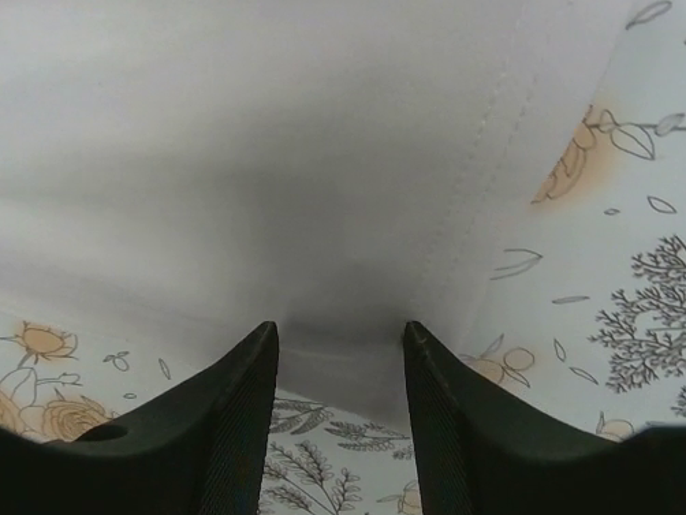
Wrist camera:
**Question:** Taking 44 cm as the threshold, is the point at (67,421) beyond it from the camera? Yes or no?
**Answer:** No.

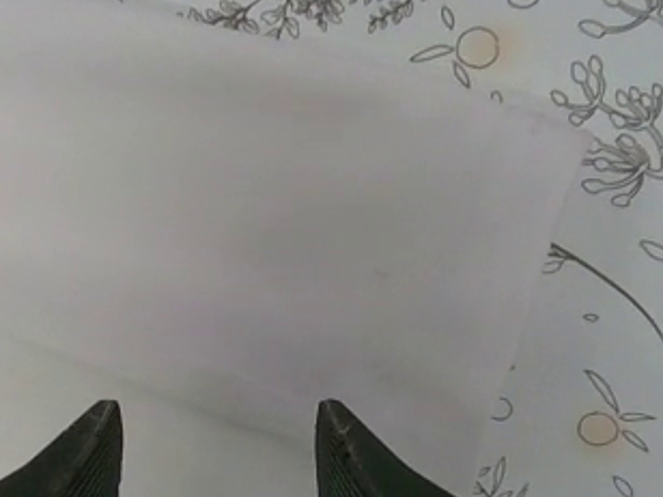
**Question:** Taking 10 cm as the threshold, is the point at (242,457) beyond it from the camera? Yes or no?
**Answer:** Yes.

